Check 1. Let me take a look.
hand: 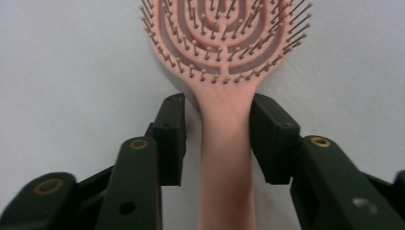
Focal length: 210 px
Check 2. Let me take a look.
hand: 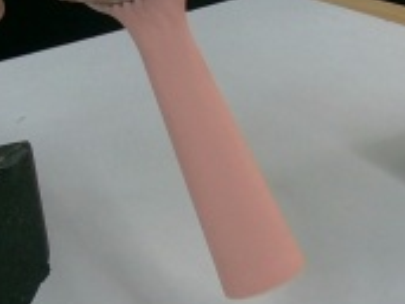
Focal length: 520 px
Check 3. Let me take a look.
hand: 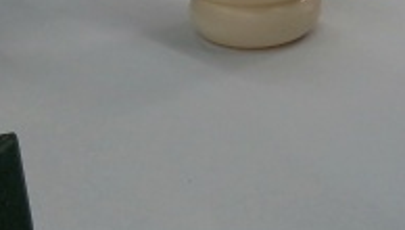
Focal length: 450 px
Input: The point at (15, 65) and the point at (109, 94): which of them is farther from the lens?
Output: The more distant is the point at (15, 65).
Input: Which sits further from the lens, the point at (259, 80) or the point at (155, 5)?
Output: The farther one is the point at (155, 5).
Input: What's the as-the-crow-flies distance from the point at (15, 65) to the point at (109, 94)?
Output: About 10.1 cm, straight-line.
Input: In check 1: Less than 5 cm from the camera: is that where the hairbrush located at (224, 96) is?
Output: No
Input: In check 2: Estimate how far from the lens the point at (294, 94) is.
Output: 41.8 cm, roughly.
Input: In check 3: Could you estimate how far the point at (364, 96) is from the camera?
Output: Approximately 27.7 cm.
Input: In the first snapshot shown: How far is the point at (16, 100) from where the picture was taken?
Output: Estimated at 11.0 cm.
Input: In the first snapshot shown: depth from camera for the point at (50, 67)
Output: The depth is 10.9 cm.
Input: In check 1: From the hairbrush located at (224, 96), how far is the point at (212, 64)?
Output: Estimated: 1.6 cm.
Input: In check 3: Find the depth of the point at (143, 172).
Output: It's 23.4 cm away.
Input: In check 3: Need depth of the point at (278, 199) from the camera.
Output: 20.7 cm.
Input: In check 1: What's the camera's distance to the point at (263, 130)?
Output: Roughly 8.2 cm from the viewpoint.
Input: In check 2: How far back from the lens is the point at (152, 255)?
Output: Roughly 27.5 cm from the viewpoint.
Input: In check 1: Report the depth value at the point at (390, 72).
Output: Roughly 10.7 cm from the viewpoint.
